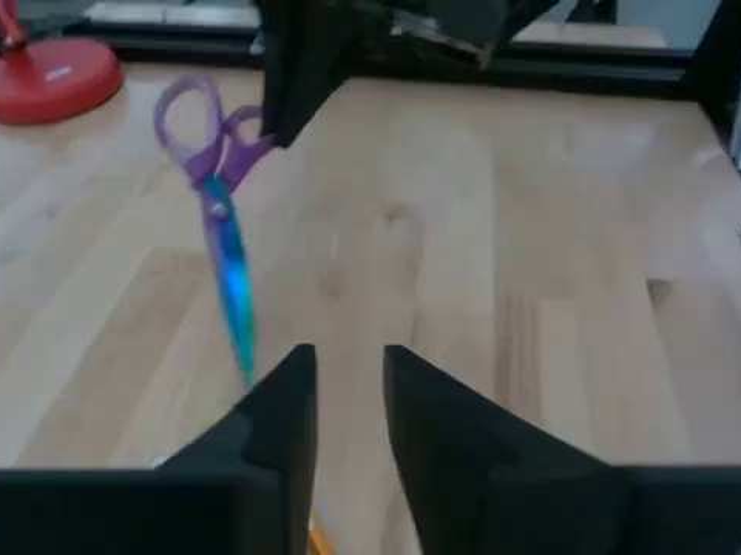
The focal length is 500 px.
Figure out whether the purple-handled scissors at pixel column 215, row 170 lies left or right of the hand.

From what I can see, left.

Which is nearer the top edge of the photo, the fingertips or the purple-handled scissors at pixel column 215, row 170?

The purple-handled scissors at pixel column 215, row 170 is nearer the top of the photo than the fingertips.

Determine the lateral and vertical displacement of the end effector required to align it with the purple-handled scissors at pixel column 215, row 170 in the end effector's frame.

Shift 5.6 centimetres left and 2.2 centimetres up.

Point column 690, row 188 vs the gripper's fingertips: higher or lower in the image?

Point column 690, row 188 is higher in the image.

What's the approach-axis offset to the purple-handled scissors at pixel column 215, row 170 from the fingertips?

Roughly 15.8 centimetres ahead of the tips.

